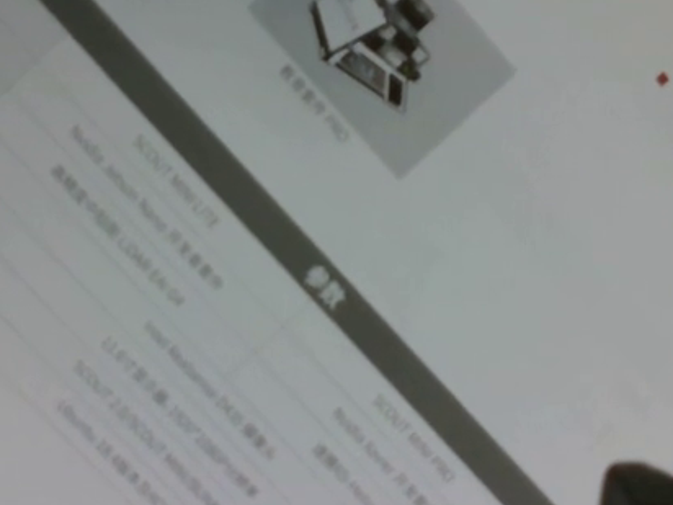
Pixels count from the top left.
(1) Is the point at 33,7 in excess of 30 cm from the lens?
Solution: nope
(2) From the camera, how far is the point at 423,433? [cm] Use a full sentence.
Solution: In this image, the depth of the point at 423,433 is roughly 20.0 cm.
(3) Less than 45 cm from the camera: is that where the point at 147,262 is?
Solution: yep
(4) From the camera, how far is the point at 570,136? [cm] Use a full sentence.
Solution: The range from the camera to the point at 570,136 is 19.9 cm.
(5) Compute the depth of the point at 188,443 in camera coordinates. [cm] Use a full sentence.
Solution: The point at 188,443 lies at roughly 19.6 cm from the camera.
(6) the depth at the point at 463,433? [cm] Use a full sentence.
Solution: The depth of the point at 463,433 is 20.0 cm.
(7) How far from the point at 188,443 is the point at 147,262? [cm] Use a full sentence.
Solution: The vector from the point at 147,262 to the point at 188,443 has a length of 3.7 cm.
(8) Could you estimate how far the point at 428,146 is from the camera? [cm] Use a full sentence.
Solution: Along the camera's viewing axis, the point at 428,146 is 19.6 cm out.
